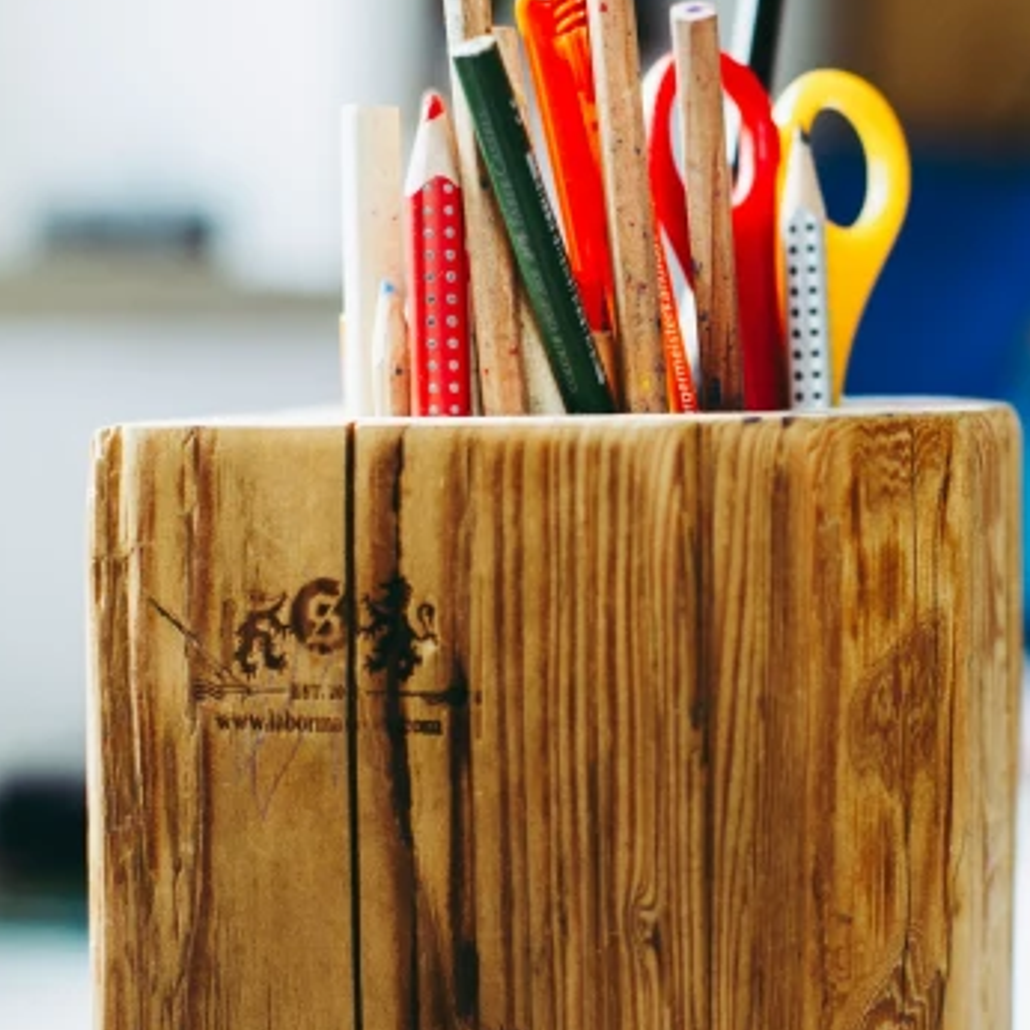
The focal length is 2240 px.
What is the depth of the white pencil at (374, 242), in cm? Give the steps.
Edge pixels: (374, 105), (374, 415)
Real span across the view: about 6.1 cm
Span in pixels = 415 - 105 = 310 px
Distance from the camera = focal length * real span / span in pixels = 2240 * 6.1 / 310 = 44.1 cm
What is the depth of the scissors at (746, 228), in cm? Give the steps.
Edge pixels: (728, 53), (746, 408)
Real span across the view: about 7.2 cm
Span in pixels = sqrt((746 - 728)^2 + (408 - 53)^2) = 355 px
Distance from the camera = focal length * real span / span in pixels = 2240 * 7.2 / 355 = 45.4 cm
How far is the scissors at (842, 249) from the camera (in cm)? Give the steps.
Edge pixels: (830, 69), (836, 401)
Real span across the view: about 7.1 cm
Span in pixels = sqrt((836 - 830)^2 + (401 - 69)^2) = 332 px
Distance from the camera = focal length * real span / span in pixels = 2240 * 7.1 / 332 = 47.9 cm
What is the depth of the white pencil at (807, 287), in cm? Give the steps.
Edge pixels: (798, 129), (812, 412)
Real span across the view: about 5.6 cm
Span in pixels = sqrt((812 - 798)^2 + (412 - 129)^2) = 283 px
Distance from the camera = focal length * real span / span in pixels = 2240 * 5.6 / 283 = 44.3 cm
